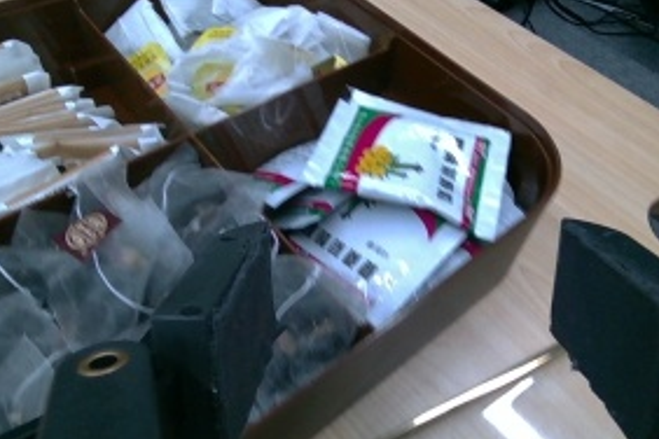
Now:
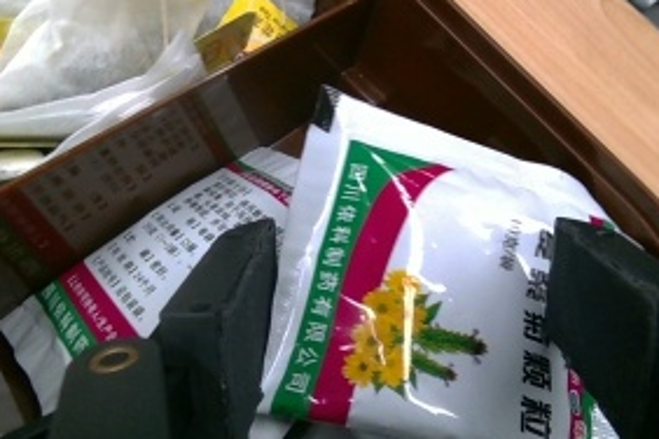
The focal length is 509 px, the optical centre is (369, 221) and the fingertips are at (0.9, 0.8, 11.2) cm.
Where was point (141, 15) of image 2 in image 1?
[285, 62]
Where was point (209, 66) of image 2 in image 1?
[312, 79]
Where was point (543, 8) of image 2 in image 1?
[517, 67]
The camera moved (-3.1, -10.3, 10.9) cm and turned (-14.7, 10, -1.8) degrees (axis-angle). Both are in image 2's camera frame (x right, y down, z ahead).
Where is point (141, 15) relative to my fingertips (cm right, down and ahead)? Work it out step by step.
Same point in image 1: (285, 62)
Lens distortion: small
Corrected for the turn = (285, 62) rotated by (14.7, -10, 1.8) degrees = (180, -115)
Parallax in y = -115 - 15 = -130 px
Pixels from centre = -115 - 221 = -336 px
Depth = (focal length * move down - pixels from centre * move ahead) / parallax = (509 * (-10.3) - (-336) * 10.9) / (-130) = (-5242.7 - (-3662.4)) / (-130) = -1580.3 / (-130) = 12.2 cm
Right of the camera = (x - centre x) * depth / focal length = (141 - 369) * 12.2 / 509 = -5.5 cm
Down from the camera = (y - centre y) * depth / focal length = (15 - 221) * 12.2 / 509 = -4.9 cm
From the fingertips = (right, down, depth) - fingertips = (-5.5, -4.9, 12.2) - (0.9, 0.8, 11.2) = (-6.4, -5.7, 1.0) cm
Would the fingertips close on that exact spot? no
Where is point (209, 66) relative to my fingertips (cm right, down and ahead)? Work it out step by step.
Same point in image 1: (312, 79)
Lens distortion: small
Corrected for the turn = (312, 79) rotated by (14.7, -10, 1.8) degrees = (214, -89)
Parallax in y = -89 - 66 = -155 px
Pixels from centre = -89 - 221 = -310 px
Depth = (focal length * move down - pixels from centre * move ahead) / parallax = (509 * (-10.3) - (-310) * 10.9) / (-155) = (-5242.7 - (-3379)) / (-155) = -1863.7 / (-155) = 12.0 cm
Right of the camera = (x - centre x) * depth / focal length = (209 - 369) * 12.0 / 509 = -3.8 cm
Down from the camera = (y - centre y) * depth / focal length = (66 - 221) * 12.0 / 509 = -3.7 cm
From the fingertips = (right, down, depth) - fingertips = (-3.8, -3.7, 12.0) - (0.9, 0.8, 11.2) = (-4.7, -4.5, 0.8) cm
Would the fingertips close on that exact spot? no
